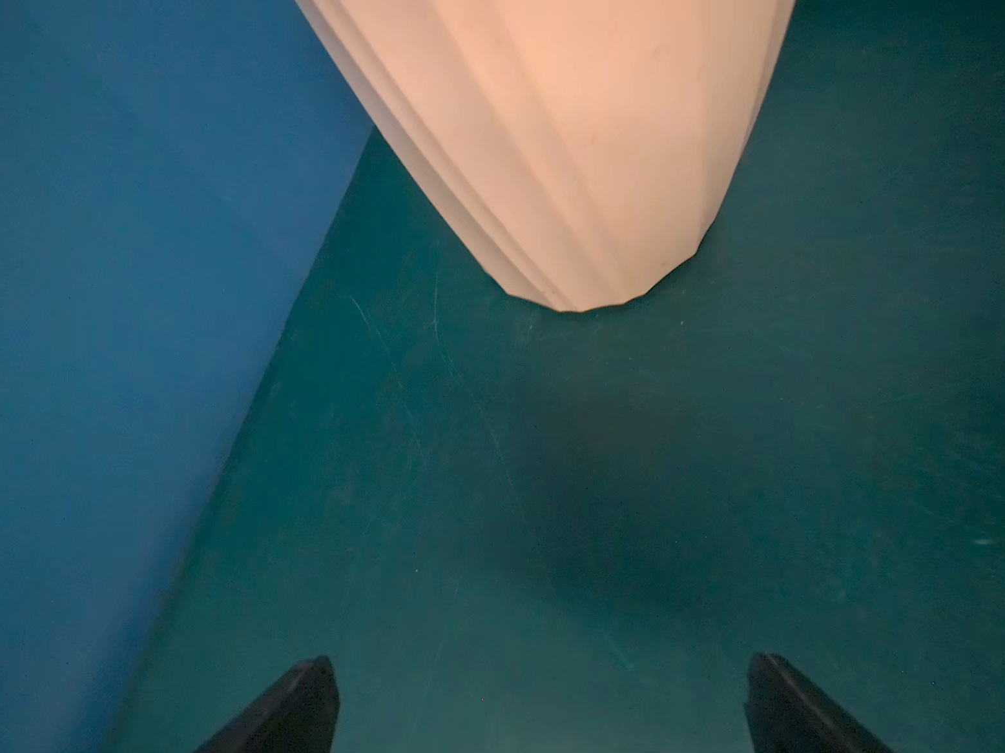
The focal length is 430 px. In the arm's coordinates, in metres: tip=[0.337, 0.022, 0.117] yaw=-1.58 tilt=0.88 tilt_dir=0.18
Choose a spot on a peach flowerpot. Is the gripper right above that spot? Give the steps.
Peach flowerpot: at (570, 135)
Going straight down, the gripper lands at: (593, 624)
Error right in the image ≈ 0.013 m, after correcting for the viewing angle (in raw pixels, the point is left of the landing spot)
Error up in the image ≈ 0.119 m
Image right, in the arm's axes = (cos(yaw), sin(yaw)) = (cos(-1.58), sin(-1.58)) = (-0.009, -1.000)
Image up, in the arm's axes = (-sin(yaw), cos(yaw)) = (1.000, -0.009)
Move = error right × image right + error up × image up = 0.013 × (-0.009, -1.000) + 0.119 × (1.000, -0.009) = (0.119, -0.014) m
New position = tip + move = (0.337, 0.022) + (0.119, -0.014) = (0.456, 0.008) m
Distance to move = √(0.119² + (-0.014)²) = 0.120 m
Lined up (within 0.02 m)? 0.120 ≥ 0.02, so no
